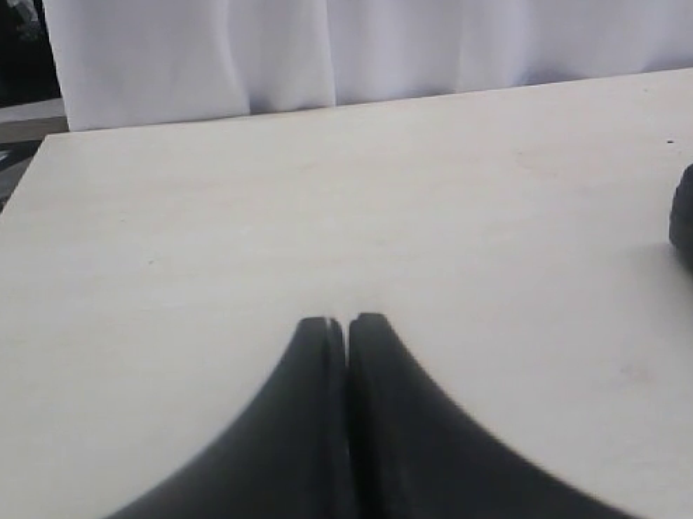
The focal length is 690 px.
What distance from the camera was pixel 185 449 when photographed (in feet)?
1.150

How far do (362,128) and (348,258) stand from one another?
21.0 centimetres

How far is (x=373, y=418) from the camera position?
0.273ft

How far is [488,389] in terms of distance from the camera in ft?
1.213

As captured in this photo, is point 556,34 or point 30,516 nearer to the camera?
point 30,516

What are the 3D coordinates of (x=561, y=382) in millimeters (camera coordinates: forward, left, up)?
(371, -113, -64)

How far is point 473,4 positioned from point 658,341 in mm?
392

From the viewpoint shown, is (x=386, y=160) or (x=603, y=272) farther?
(x=386, y=160)

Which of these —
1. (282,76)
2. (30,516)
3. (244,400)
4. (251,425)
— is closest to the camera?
(251,425)

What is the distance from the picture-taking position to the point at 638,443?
33.7 centimetres

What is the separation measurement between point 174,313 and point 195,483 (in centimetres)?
38.0

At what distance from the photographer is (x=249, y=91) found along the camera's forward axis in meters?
0.669

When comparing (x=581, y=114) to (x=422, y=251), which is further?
(x=581, y=114)

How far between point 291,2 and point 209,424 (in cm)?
41.3

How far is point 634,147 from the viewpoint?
576mm

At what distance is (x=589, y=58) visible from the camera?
70.0cm

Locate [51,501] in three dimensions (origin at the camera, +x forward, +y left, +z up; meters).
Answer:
(0.331, 0.137, -0.112)

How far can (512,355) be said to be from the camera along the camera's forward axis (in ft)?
1.275

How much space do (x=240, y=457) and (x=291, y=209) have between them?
46.2 cm

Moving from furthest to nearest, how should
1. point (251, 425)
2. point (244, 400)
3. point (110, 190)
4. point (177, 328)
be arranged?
point (110, 190) > point (177, 328) > point (244, 400) > point (251, 425)

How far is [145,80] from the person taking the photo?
64.6 cm

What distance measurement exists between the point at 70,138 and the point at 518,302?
18.24 inches

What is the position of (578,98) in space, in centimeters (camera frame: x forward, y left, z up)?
(66.7, -22.5, 15.6)
